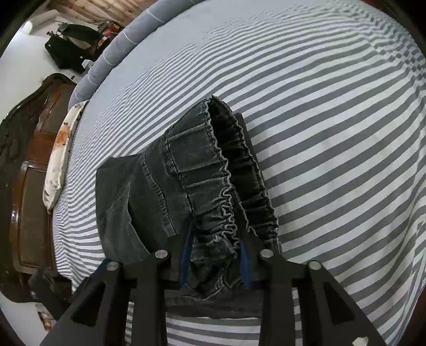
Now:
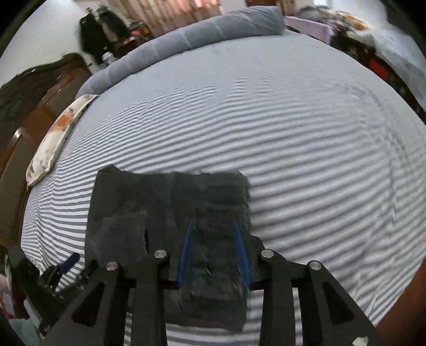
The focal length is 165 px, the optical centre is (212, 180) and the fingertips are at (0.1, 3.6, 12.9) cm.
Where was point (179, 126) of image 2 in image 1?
[165, 91]
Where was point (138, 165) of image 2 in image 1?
[133, 146]
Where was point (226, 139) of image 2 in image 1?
[216, 85]
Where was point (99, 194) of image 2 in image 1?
[102, 191]
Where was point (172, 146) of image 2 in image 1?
[162, 113]
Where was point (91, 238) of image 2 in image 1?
[106, 238]
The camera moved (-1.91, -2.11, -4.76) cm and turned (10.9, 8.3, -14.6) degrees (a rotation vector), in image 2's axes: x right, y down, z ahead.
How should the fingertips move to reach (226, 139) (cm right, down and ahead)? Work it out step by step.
Same point in image 1: (216, 85)
Lens distortion: too large to triangulate
Depth by eye ≈ 26.7 cm
Right of the camera = (x − centre x) × depth / focal length = (226 − 212) × 26.7 / 165 = 2.3 cm
Down from the camera = (y − centre y) × depth / focal length = (139 − 180) × 26.7 / 165 = -6.6 cm
From the fingertips = (right, down, depth) − fingertips = (2.3, -6.6, 26.7) − (0.1, 3.6, 12.9) = (2.2, -10.2, 13.8) cm
If I closed now, would that point be between the fingertips? no
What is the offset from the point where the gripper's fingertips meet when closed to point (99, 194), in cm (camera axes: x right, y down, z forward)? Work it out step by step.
Same point in image 1: (102, 191)
Lens distortion: significant, but it mostly cancels in the depth
With the camera's turn undone = (102, 191) rotated by (-10.9, -8.3, 14.6) degrees = (58, 190)
Disparity in x = 58 − 99 = -41 px
Pixels from centre = 58 − 212 = -154 px
Depth = (focal length × move right − pixels from centre × move ahead) / disparity = (165 × (-1.91) − (-154) × (-4.76)) / (-41) = (-315.15 − 733.04) / (-41) = -1048.19 / (-41) = 25.6 cm
Right of the camera ≈ -21.3 cm
Down from the camera ≈ 2.7 cm
From the fingertips = (right, down, depth) − fingertips = (-21.3, 2.7, 25.6) − (0.1, 3.6, 12.9) = (-21.4, -0.9, 12.7) cm
If I closed now, would that point be between the fingertips? no
